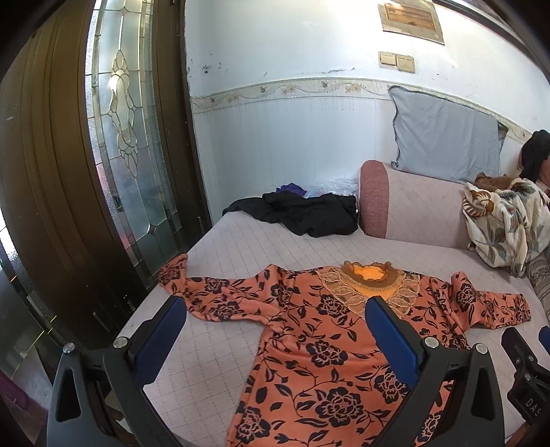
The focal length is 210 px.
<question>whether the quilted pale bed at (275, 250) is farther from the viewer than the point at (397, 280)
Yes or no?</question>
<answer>yes</answer>
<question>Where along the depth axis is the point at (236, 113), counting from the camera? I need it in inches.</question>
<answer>36.4</answer>
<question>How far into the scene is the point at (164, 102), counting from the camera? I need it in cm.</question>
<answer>73.3</answer>
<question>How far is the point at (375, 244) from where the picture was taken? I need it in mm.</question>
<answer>634</answer>
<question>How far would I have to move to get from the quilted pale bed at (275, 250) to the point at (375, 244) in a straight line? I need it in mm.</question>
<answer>328</answer>
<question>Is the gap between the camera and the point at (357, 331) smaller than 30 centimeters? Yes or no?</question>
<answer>no</answer>
